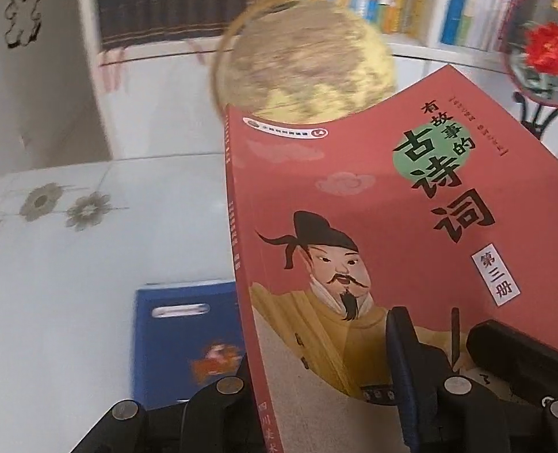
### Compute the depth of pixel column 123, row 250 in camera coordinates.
approx. 16.7 in

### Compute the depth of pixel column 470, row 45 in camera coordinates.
approx. 18.6 in

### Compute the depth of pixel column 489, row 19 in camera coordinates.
approx. 17.0 in

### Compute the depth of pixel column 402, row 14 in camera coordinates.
approx. 18.0 in

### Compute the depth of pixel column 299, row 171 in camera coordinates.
approx. 6.5 in

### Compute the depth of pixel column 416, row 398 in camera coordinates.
approx. 2.8 in

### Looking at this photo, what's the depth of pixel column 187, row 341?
approx. 13.0 in

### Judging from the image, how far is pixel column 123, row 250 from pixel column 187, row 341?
approx. 6.5 in

